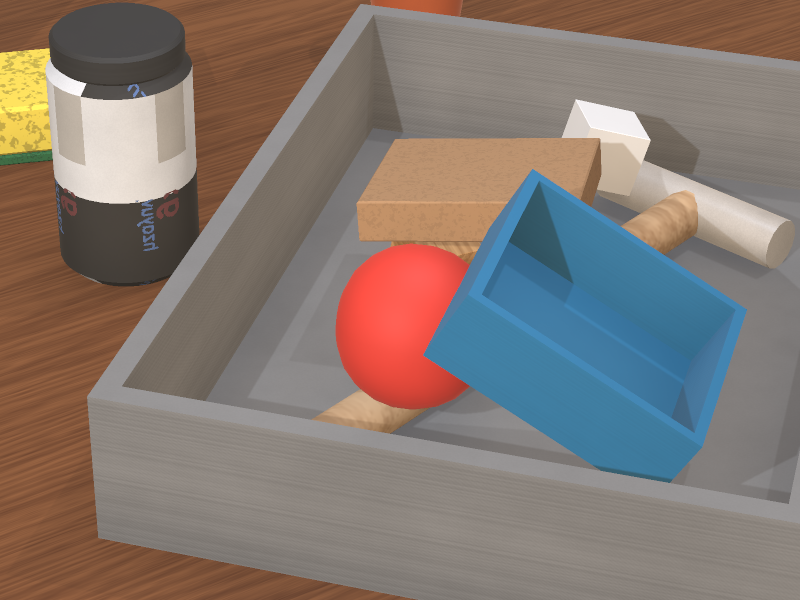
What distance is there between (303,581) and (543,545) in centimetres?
10.9

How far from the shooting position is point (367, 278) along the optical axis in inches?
37.28

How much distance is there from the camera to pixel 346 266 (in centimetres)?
112.5

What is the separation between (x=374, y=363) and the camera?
37.02 inches

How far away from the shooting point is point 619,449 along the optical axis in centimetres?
89.9

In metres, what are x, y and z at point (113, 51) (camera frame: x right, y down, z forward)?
(-0.138, -0.120, 1.046)

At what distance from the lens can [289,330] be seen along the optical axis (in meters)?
1.074

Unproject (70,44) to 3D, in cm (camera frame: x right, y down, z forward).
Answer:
(-16.0, -12.4, 105.2)

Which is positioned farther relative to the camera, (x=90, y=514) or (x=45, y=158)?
(x=45, y=158)

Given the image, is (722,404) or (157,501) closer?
(157,501)

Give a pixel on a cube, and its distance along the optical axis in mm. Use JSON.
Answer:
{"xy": [614, 141], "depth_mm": 1123}

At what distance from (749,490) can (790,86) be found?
286mm

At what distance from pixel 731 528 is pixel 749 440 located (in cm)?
16.1

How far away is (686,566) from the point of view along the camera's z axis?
862mm

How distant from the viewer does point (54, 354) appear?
105.9cm

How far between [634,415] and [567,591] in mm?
77

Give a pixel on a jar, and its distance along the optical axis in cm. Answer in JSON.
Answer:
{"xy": [123, 142], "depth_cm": 106.0}

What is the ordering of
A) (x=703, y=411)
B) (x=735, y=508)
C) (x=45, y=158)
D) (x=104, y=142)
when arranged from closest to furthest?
(x=735, y=508)
(x=703, y=411)
(x=104, y=142)
(x=45, y=158)

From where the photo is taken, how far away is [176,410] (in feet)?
2.930
